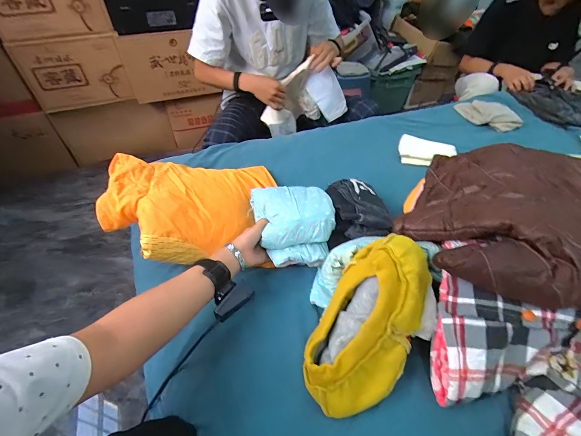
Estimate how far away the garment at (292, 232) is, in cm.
59.8
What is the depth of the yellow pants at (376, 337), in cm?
43.3
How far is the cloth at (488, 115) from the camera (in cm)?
106.0
